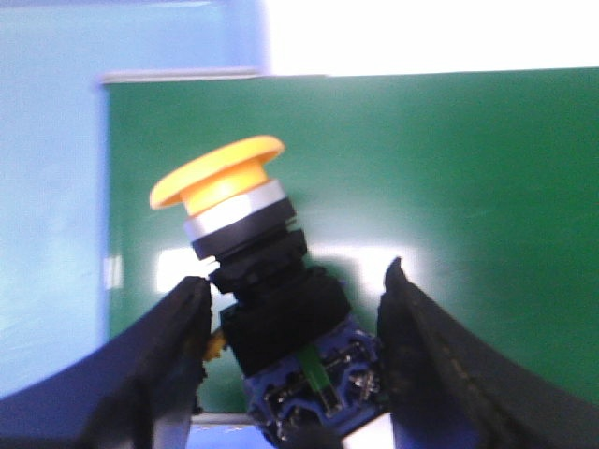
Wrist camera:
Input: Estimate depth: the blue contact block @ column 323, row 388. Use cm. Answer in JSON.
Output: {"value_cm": 11.4}
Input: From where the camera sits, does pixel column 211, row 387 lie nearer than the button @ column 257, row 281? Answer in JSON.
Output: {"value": false}
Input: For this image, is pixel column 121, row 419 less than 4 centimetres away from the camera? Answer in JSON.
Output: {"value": false}
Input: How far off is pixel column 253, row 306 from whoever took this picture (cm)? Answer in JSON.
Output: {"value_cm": 11.9}
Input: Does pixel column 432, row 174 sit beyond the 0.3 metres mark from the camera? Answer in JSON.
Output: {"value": false}
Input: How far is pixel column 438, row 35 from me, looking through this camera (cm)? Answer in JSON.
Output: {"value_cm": 28.6}
